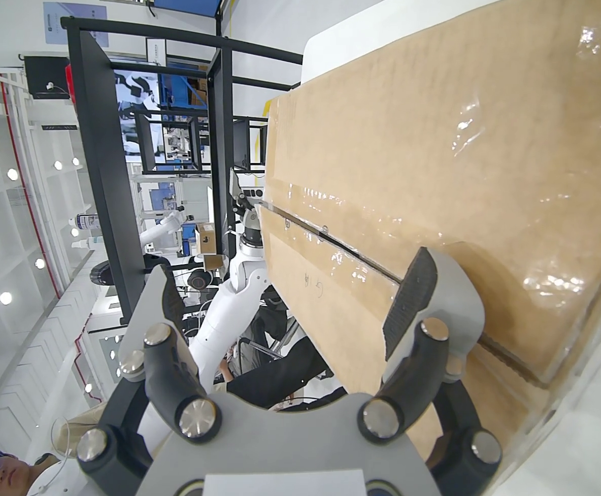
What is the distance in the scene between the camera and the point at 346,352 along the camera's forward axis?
19.0 centimetres

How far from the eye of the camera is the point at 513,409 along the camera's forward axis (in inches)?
3.25

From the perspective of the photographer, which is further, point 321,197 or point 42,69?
point 42,69

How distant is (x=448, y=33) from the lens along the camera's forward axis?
8.7cm

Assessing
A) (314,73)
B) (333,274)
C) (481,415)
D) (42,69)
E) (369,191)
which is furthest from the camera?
(42,69)

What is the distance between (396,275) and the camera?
0.425 feet

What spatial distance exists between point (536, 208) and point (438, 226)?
0.035 m

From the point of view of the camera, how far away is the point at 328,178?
0.179m

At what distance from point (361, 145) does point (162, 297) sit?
0.128m

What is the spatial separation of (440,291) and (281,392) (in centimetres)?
95.4

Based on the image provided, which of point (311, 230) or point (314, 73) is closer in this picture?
point (311, 230)

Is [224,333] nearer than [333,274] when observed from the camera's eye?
No

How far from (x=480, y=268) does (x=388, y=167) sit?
0.213 ft

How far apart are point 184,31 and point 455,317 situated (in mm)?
767

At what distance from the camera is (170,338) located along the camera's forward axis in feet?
0.257

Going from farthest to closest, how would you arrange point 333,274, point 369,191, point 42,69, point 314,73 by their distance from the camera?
point 42,69 → point 314,73 → point 333,274 → point 369,191

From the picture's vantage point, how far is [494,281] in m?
0.085

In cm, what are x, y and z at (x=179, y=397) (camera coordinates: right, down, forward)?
(-3.1, 3.8, 6.3)

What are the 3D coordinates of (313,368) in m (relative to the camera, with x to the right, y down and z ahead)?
(0.045, 0.464, 0.957)

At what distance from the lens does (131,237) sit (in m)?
0.804

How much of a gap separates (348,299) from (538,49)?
0.507ft

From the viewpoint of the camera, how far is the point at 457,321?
0.076 metres

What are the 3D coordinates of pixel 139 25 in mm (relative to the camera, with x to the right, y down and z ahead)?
(-364, -502, 490)
